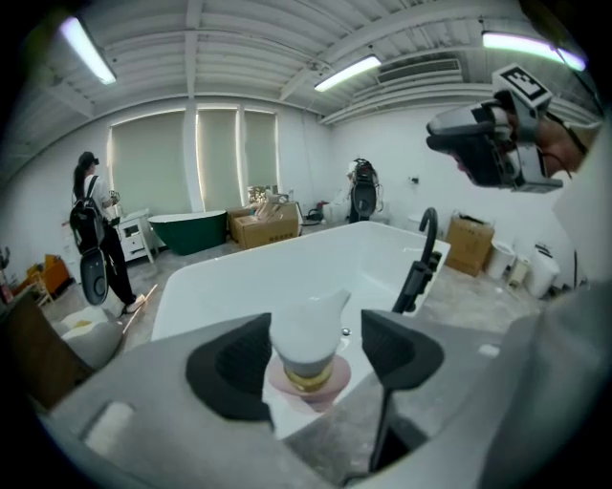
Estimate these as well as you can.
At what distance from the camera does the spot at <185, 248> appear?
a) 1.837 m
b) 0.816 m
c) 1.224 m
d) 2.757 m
a
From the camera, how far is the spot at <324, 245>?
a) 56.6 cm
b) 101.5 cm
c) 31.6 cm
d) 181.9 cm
b
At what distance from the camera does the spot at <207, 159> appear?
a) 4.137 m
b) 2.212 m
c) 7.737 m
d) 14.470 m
b
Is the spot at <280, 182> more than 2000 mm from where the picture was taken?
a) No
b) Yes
b
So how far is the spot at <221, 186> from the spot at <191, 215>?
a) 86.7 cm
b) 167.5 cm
a
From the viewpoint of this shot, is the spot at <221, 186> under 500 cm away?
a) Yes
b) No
a
